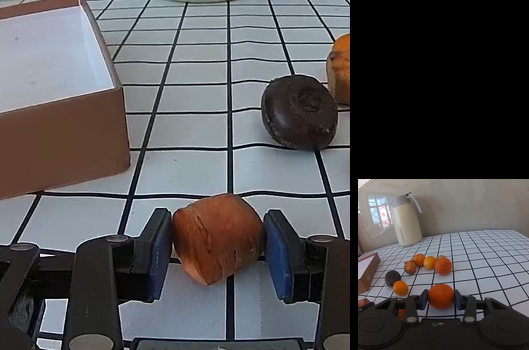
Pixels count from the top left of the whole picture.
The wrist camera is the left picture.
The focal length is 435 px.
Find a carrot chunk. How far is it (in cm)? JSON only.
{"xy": [218, 244], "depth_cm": 13.4}
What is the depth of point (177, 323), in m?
0.139
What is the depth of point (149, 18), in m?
0.442
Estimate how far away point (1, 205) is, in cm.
19.2
